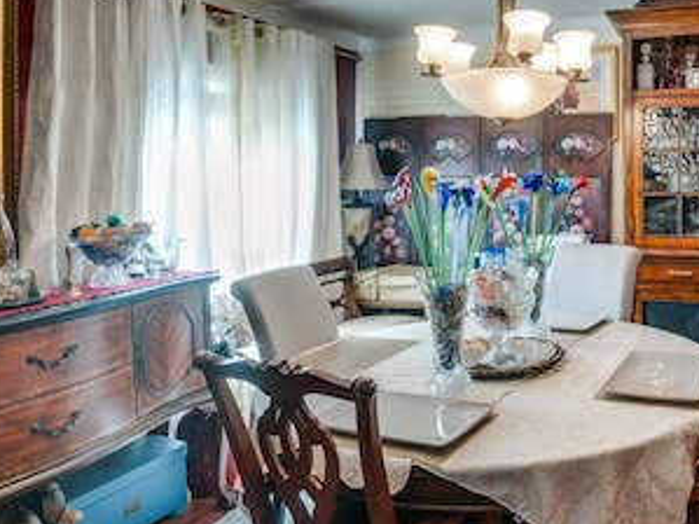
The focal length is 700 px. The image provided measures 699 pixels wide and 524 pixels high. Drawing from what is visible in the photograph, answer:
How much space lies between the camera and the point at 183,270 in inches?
136

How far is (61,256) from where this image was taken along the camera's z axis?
2.93 metres

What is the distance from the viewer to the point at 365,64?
4.85 meters

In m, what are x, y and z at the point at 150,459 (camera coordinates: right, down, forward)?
(-0.74, 0.76, 2.97)

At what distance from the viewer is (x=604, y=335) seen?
2.37 metres

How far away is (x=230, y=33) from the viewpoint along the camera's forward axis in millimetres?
3767

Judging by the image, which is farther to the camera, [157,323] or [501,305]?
[157,323]

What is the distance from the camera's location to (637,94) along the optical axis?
11.5 ft

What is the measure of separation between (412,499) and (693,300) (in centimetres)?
253

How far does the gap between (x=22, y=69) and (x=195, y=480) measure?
1.79 m

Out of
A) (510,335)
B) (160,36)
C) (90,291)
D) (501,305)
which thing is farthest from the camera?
(160,36)

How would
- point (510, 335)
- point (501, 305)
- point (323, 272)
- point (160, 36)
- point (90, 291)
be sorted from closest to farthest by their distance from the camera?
1. point (501, 305)
2. point (510, 335)
3. point (90, 291)
4. point (160, 36)
5. point (323, 272)

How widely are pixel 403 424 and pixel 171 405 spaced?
151 centimetres

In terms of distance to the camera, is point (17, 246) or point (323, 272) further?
point (323, 272)

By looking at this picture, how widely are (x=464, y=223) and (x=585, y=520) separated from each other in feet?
2.66

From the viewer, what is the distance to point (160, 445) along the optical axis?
3084 mm

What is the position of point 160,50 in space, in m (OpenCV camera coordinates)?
(-0.81, -0.95, 3.27)

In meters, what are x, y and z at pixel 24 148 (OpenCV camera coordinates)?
(-1.17, -0.43, 2.85)

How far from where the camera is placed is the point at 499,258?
2145 millimetres

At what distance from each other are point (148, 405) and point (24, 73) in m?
1.32

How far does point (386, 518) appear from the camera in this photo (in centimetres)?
143

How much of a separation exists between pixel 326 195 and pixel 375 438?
3.07 metres

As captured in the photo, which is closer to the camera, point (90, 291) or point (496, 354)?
point (496, 354)
